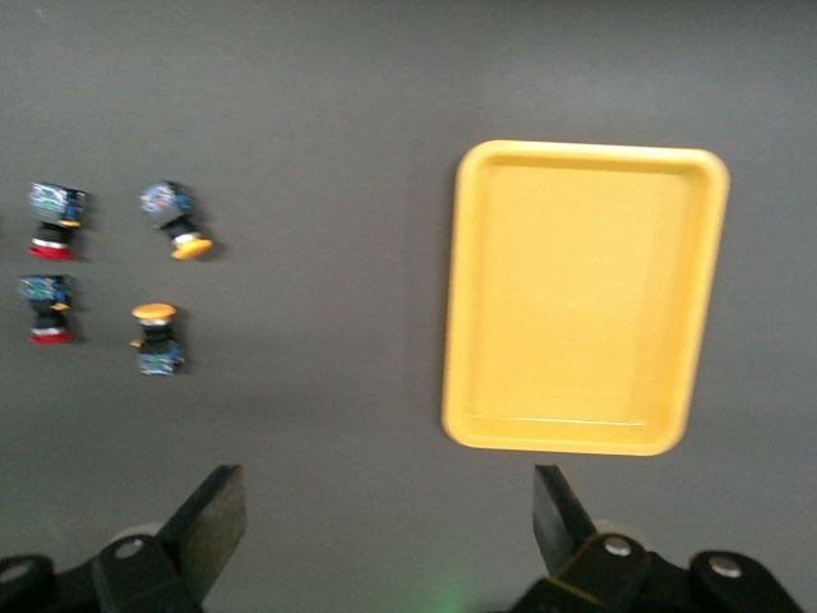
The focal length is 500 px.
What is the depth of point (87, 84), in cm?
51.3
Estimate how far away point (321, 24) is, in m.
0.49
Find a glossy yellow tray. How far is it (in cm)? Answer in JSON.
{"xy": [582, 258], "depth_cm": 53.0}
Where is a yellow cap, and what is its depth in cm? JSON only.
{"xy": [146, 312], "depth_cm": 54.0}
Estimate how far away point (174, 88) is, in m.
0.51
